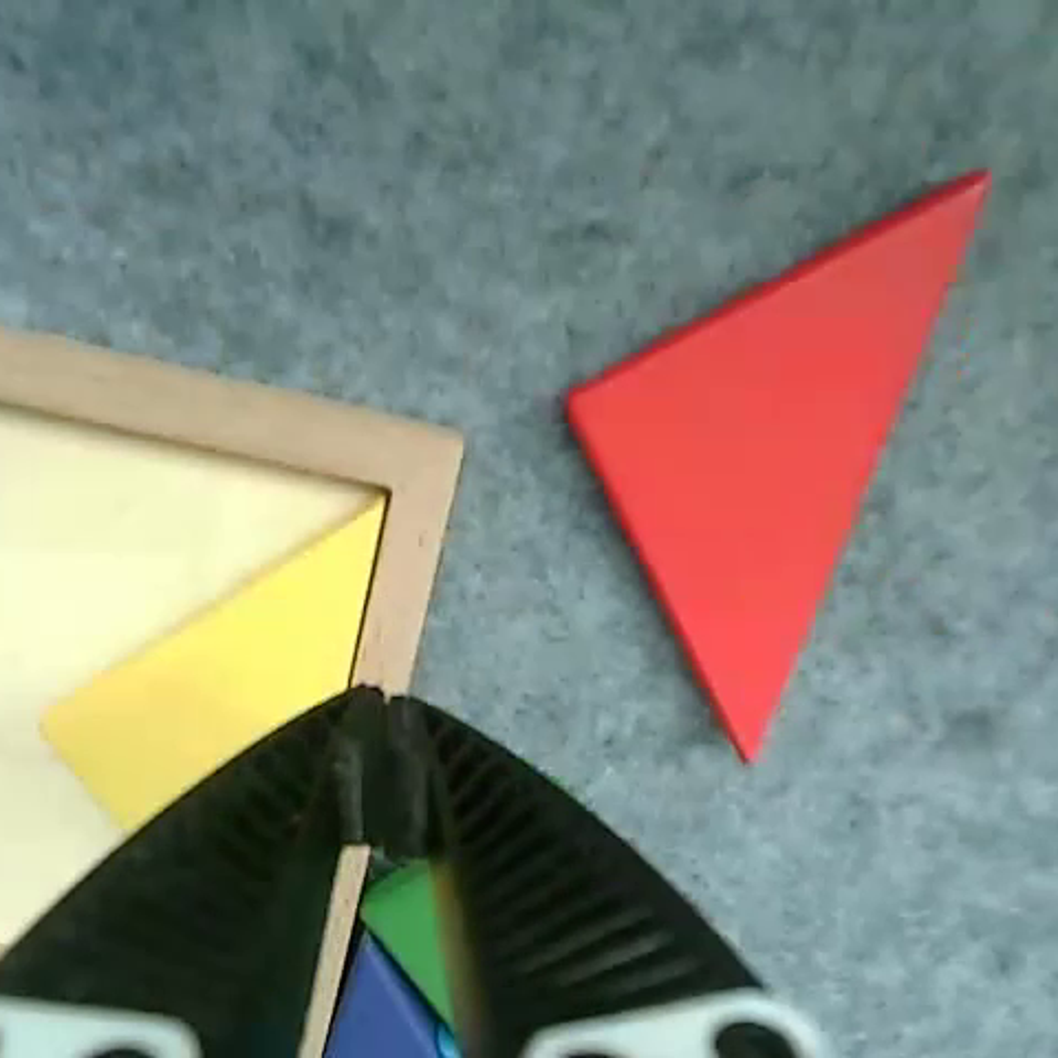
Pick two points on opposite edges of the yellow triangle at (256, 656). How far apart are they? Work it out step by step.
Physical size ≈ 5.9 cm
Edge pixels: (77, 775), (366, 584)
Apparent size = √((366 − 77)² + (775 − 584)²) = 346 px
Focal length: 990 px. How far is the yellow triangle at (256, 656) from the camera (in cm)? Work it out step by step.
Depth = focal length × physical size / apparent size = 990 × 5.9 / 346 = 16.9 cm
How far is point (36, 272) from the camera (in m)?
0.155
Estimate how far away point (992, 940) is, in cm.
18.3
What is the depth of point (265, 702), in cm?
16.4
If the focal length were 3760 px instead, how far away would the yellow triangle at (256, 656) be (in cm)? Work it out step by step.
Depth = focal length × physical size / apparent size = 3760 × 5.9 / 346 = 64.1 cm
